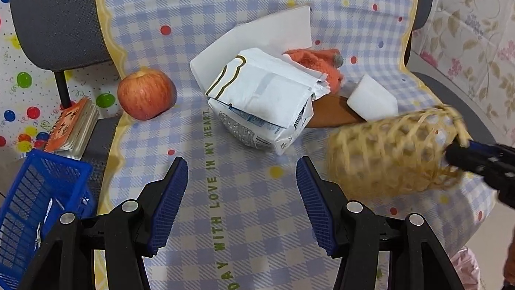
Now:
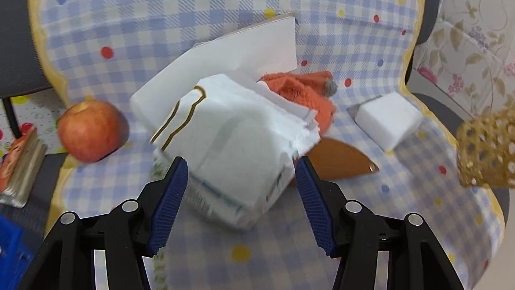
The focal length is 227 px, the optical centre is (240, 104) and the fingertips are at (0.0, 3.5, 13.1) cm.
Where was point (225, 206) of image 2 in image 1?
[266, 130]
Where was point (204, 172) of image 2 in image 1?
[249, 110]
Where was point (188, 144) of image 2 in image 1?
[236, 93]
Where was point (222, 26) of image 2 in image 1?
[256, 12]
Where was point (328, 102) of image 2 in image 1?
[337, 71]
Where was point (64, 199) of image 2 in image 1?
[121, 149]
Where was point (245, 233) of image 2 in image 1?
[279, 156]
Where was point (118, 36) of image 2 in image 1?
[176, 17]
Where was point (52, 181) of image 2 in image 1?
[108, 137]
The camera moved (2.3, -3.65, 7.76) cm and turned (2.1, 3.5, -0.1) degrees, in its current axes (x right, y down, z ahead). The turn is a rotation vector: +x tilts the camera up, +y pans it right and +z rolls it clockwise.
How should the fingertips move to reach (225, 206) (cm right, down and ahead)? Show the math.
Match in image 1: (266, 130)
Lens distortion: too large to triangulate
Estimated depth: about 14.8 cm
Right of the camera: about -1.0 cm
Down from the camera: about 7.1 cm
From the fingertips = (right, down, depth) - fingertips = (-1.0, 7.1, 14.8) - (0.0, 3.5, 13.1) = (-1.0, 3.6, 1.7) cm
Between the fingers? no
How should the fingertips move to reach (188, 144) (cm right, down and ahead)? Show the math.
Match in image 1: (236, 93)
Lens distortion: small
Corrected for the turn = (236, 93) rotated by (-2.1, -3.5, 0.1) degrees = (222, 101)
Disparity in y = 101 - 144 = -43 px
Pixels from centre = 101 - 104 = -3 px
Depth = (focal length * move down - pixels from centre * move ahead) / disparity = (227 * (-3.65) - (-3) * 7.76) / (-43) = (-828.55 - (-23.28)) / (-43) = -805.27 / (-43) = 18.7 cm
Right of the camera: about -4.4 cm
Down from the camera: about 3.4 cm
From the fingertips = (right, down, depth) - fingertips = (-4.4, 3.4, 18.7) - (0.0, 3.5, 13.1) = (-4.4, -0.1, 5.6) cm
Between the fingers? no
